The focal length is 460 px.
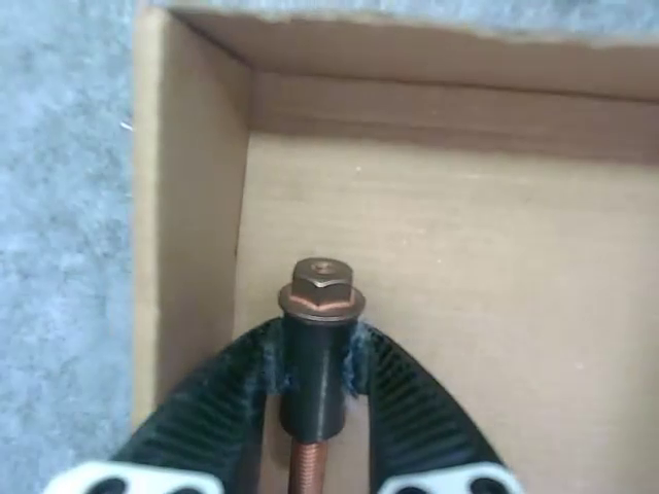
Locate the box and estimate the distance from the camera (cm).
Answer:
(197, 237), 9.6 cm

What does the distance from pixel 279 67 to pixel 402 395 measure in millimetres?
81

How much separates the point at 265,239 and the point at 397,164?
4.3 centimetres

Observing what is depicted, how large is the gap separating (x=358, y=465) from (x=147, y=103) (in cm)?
12.0

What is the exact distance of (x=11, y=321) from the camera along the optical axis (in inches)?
5.39

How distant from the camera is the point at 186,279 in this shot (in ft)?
0.308

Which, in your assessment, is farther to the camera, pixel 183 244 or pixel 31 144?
pixel 31 144

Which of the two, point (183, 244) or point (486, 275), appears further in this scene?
point (486, 275)

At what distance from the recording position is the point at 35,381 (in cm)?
14.1

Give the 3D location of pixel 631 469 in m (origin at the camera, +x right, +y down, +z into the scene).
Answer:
(0.091, 0.069, 0.145)

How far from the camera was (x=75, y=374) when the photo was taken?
0.140m

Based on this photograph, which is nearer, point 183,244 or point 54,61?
point 183,244

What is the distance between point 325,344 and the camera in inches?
4.30

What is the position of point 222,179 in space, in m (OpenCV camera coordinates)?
(-0.028, -0.016, 0.108)

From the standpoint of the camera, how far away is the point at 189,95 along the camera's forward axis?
0.084 meters

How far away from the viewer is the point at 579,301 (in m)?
0.134

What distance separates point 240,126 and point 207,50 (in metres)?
0.028

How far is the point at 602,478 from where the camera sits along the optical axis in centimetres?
14.5
